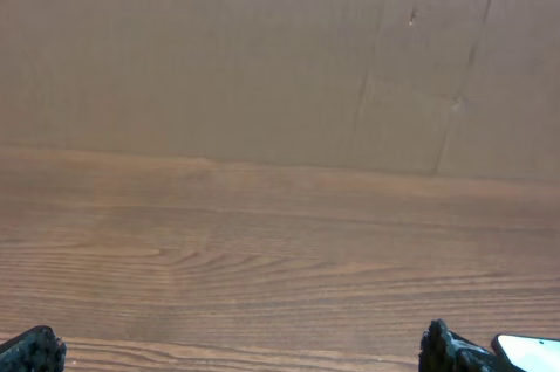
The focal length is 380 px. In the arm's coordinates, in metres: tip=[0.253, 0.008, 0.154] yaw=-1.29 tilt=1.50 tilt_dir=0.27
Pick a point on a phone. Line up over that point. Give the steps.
Phone: pixel (557, 360)
Spot straight below the gripper: below the picture
Offset right in the picture ~ 0.261 m
Offset up in the picture ~ 0.133 m
Picture right, in the arm's axes = (cos(yaw), sin(yaw)) = (cos(-1.29), sin(-1.29)) = (0.277, -0.961)
Picture up, in the arm's axes = (-sin(yaw), cos(yaw)) = (0.961, 0.277)
Move = offset right * picture right + offset up * picture up = 0.261 * (0.277, -0.961) + 0.133 * (0.961, 0.277) = (0.200, -0.214) m
Goal = tip + move = (0.253, 0.008) + (0.200, -0.214) = (0.453, -0.206) m
Distance to move = sqrt(0.200**2 + (-0.214)**2) = 0.293 m
Lined up to begin with (within 0.02 m)? 0.293 >= 0.02, so no
